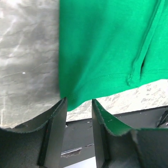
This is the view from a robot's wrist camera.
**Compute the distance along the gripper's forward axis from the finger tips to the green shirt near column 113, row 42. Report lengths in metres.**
0.063 metres more.

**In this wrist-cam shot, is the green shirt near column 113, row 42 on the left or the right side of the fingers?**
right

